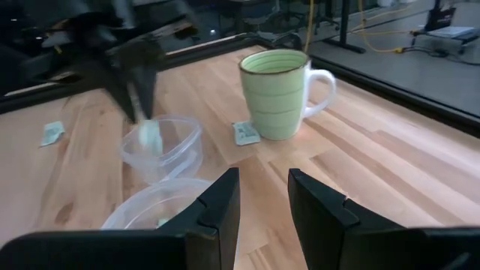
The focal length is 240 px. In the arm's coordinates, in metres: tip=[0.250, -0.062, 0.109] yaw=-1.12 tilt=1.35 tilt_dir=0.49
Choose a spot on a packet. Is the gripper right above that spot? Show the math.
Packet: at (150, 136)
Where the gripper would land: below the image
Gap right in the image ≈ -0.141 m
Gap up in the image ≈ 0.167 m
Image right, in the arm's axes = (cos(yaw), sin(yaw)) = (cos(-1.12), sin(-1.12)) = (0.436, -0.900)
Image up, in the arm's axes = (-sin(yaw), cos(yaw)) = (0.900, 0.436)
Move = gap right · image right + gap up · image up = -0.141 · (0.436, -0.900) + 0.167 · (0.900, 0.436) = (0.089, 0.200) m
Target = tip + move = (0.250, -0.062) + (0.089, 0.200) = (0.339, 0.138) m
Length of the move = √(0.089² + 0.200²) = 0.219 m
Lined up (within 0.02 m)? 0.219 ≥ 0.02, so no
